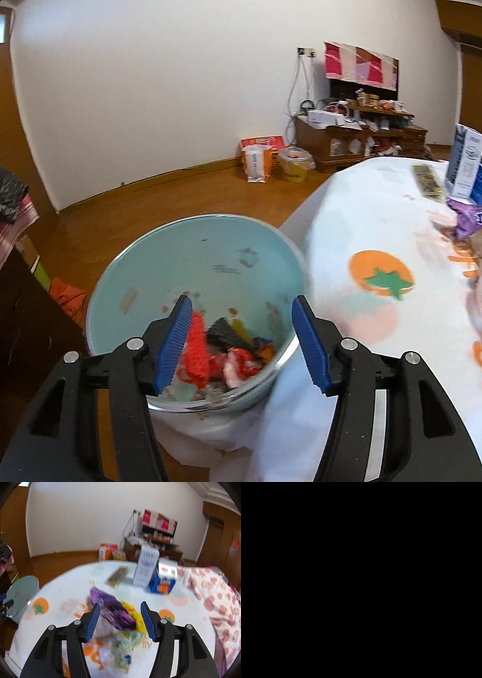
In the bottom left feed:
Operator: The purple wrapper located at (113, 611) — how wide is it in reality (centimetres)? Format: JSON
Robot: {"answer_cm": 4.1}
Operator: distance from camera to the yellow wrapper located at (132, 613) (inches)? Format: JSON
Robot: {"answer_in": 6.1}
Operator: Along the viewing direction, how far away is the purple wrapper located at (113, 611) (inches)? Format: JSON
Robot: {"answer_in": 6.0}
